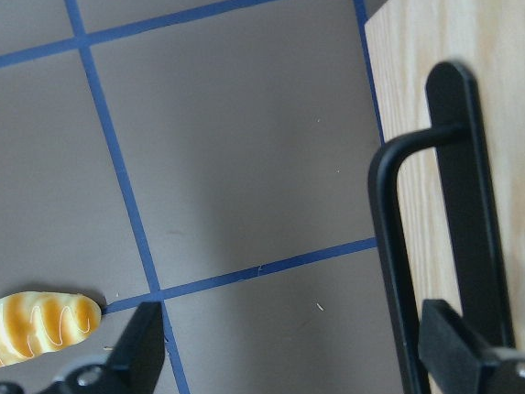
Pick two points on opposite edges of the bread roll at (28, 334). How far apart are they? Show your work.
Actual size ≈ 5.6 cm
Opposite edges: (16, 294), (36, 357)
Size in pixels = √((36 − 16)² + (357 − 294)²) = 66 px
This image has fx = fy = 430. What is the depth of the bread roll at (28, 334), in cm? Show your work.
Distance = focal length × actual size / size in pixels = 430 × 5.6 / 66 = 36.5 cm
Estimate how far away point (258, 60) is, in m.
0.365
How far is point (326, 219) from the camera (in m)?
0.388
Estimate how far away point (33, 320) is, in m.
0.360
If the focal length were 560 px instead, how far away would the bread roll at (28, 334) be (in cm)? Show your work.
Distance = focal length × actual size / size in pixels = 560 × 5.6 / 66 = 47.5 cm
